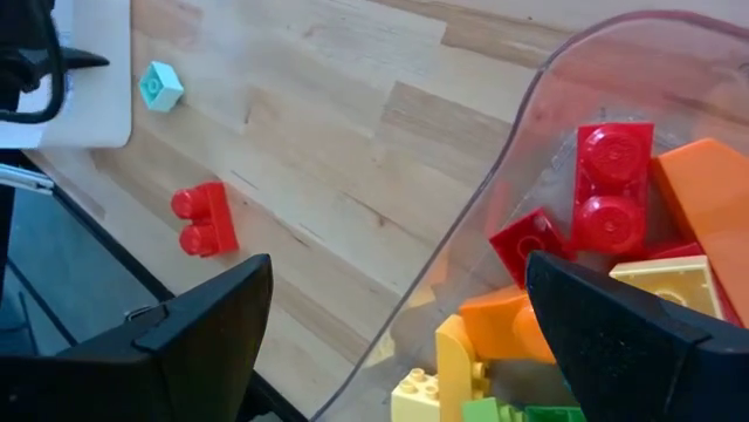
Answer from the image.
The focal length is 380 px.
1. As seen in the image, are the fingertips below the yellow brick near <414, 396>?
No.
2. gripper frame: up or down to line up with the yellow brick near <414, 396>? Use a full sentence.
In gripper coordinates, pointing straight at the yellow brick near <414, 396> requires the gripper to move down.
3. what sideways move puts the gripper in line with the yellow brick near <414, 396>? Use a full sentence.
To be in line with the yellow brick near <414, 396>, the fingertips should slide 1.4 cm to the right.
